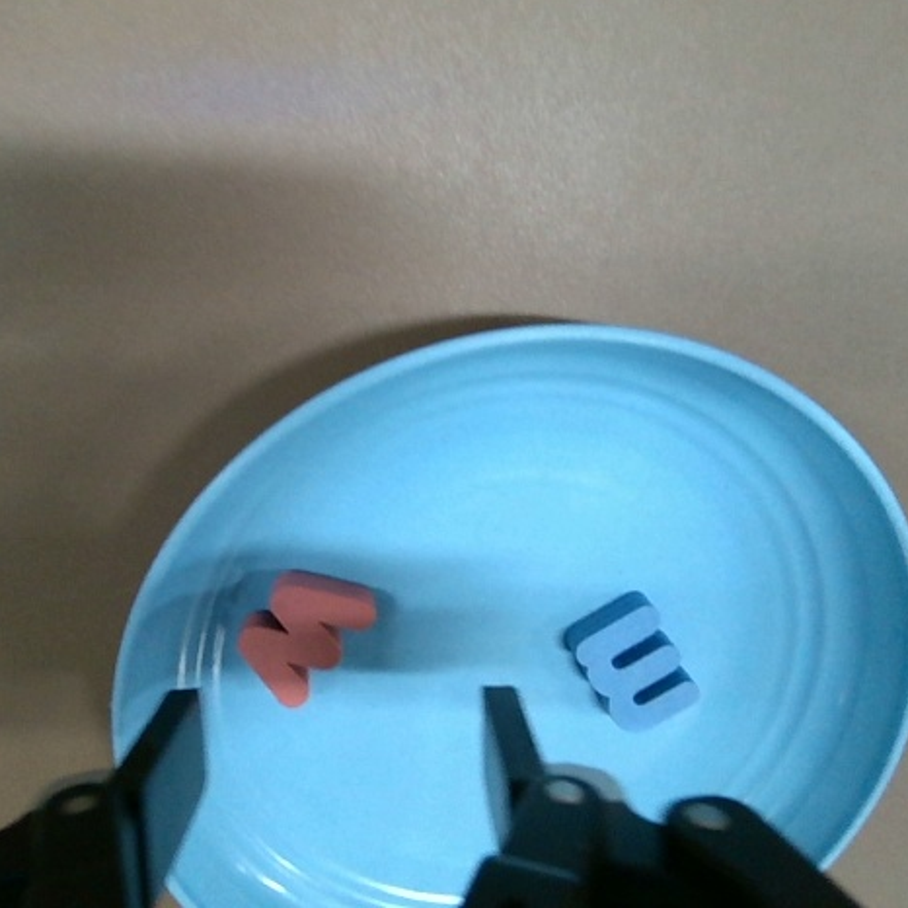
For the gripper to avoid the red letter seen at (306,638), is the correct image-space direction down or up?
Down.

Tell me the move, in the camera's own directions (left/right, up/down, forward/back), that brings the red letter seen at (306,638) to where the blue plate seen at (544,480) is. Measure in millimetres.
Right 57 mm, up 38 mm, forward 1 mm.

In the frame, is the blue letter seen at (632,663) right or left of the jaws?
Right.

